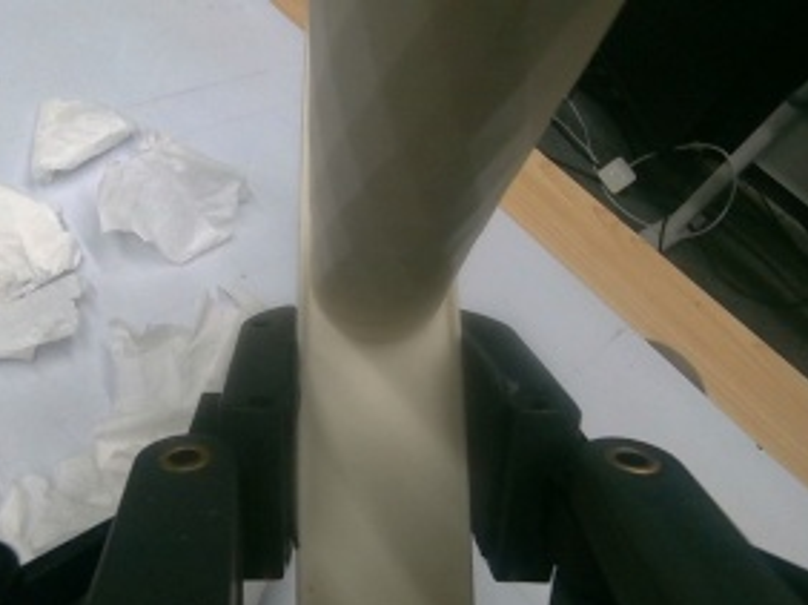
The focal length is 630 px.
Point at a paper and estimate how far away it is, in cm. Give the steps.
Position in the image: (170, 193)
Opposite edges: (108, 172), (234, 227)
Apparent span = √((234 - 108)² + (227 - 172)²) = 137 px
True span ≈ 6.4 cm
Distance from the camera = focal length × true span / apparent span = 630 × 6.4 / 137 = 29.4 cm
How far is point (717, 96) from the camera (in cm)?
137.0
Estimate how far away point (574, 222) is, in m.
0.381
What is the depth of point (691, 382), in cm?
30.3
